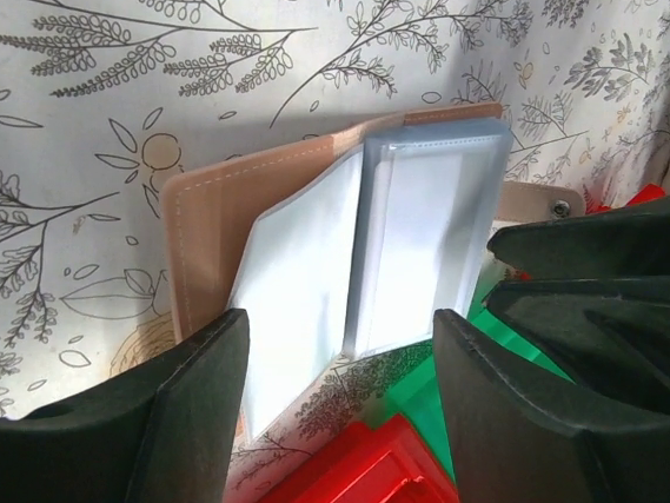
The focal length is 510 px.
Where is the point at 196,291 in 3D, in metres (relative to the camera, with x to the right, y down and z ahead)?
(-0.039, 0.011, 0.142)

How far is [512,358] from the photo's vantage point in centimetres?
10.1

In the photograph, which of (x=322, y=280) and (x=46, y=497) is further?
(x=322, y=280)

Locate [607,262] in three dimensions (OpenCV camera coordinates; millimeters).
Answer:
(116, 5, 212)

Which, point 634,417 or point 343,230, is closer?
point 634,417

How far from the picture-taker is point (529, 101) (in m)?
0.238

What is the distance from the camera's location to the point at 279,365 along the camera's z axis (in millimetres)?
181

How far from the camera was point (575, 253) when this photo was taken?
0.214m

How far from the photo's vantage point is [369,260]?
188mm

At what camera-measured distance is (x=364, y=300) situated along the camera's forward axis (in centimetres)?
19.7

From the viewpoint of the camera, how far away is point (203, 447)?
102mm

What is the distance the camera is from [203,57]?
0.130 meters

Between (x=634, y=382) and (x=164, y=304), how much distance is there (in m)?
0.170

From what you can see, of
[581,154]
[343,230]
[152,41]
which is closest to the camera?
[152,41]

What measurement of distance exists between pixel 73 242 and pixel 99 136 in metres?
0.029

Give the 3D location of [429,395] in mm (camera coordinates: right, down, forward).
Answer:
(46, 70, 247)

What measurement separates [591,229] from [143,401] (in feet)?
0.620

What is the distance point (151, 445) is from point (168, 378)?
0.67 inches

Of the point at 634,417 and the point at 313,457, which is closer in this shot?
the point at 634,417

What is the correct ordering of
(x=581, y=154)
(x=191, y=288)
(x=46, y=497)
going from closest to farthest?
(x=46, y=497), (x=191, y=288), (x=581, y=154)

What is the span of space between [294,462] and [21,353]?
155mm

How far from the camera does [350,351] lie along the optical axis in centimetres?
21.1

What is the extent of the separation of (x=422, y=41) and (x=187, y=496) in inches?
6.12
